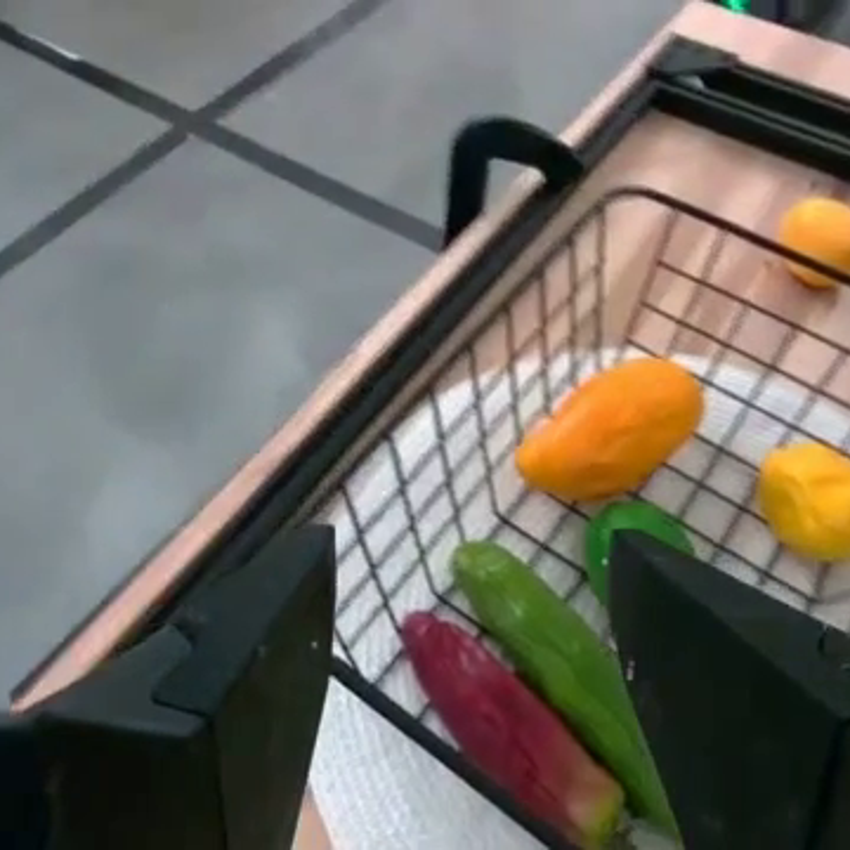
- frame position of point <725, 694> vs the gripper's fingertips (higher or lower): Lower
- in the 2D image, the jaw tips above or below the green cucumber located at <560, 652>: Above
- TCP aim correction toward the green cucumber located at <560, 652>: Right 5 cm, then down 16 cm
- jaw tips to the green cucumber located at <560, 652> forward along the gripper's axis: 19 cm
